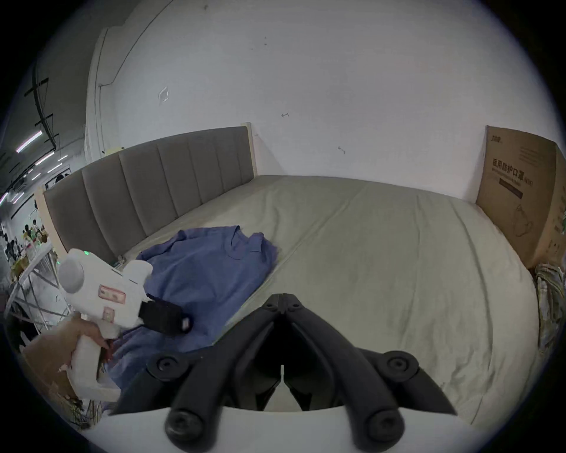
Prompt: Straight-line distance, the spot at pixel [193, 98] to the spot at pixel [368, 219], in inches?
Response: Around 61.9 in.

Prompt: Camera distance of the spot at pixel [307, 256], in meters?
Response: I'd estimate 0.365 m.

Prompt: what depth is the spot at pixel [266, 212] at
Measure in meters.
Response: About 0.575 m from the camera.

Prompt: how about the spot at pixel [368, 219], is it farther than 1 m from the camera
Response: no

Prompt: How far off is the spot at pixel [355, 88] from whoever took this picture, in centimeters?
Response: Somewhere near 62.2 cm.

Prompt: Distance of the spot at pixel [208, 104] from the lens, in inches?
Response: 39.5 in from the camera.

